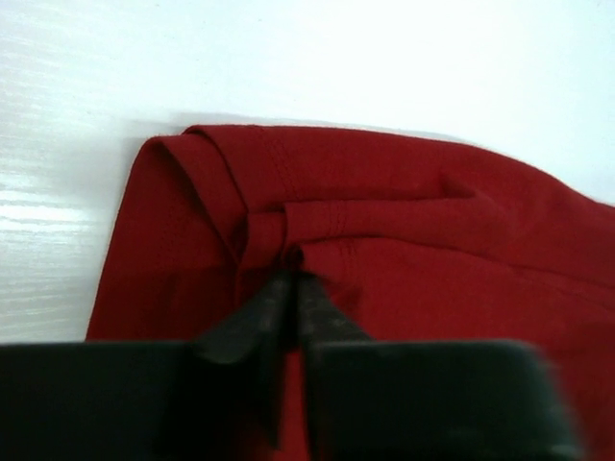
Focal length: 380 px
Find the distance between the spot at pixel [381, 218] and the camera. About 15.4 cm
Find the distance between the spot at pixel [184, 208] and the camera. About 13.4 cm
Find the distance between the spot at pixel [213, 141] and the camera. About 12.9 cm
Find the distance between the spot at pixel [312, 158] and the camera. About 14.4 cm
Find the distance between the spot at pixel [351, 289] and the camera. About 15.1 cm
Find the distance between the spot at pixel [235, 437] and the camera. About 6.1 cm
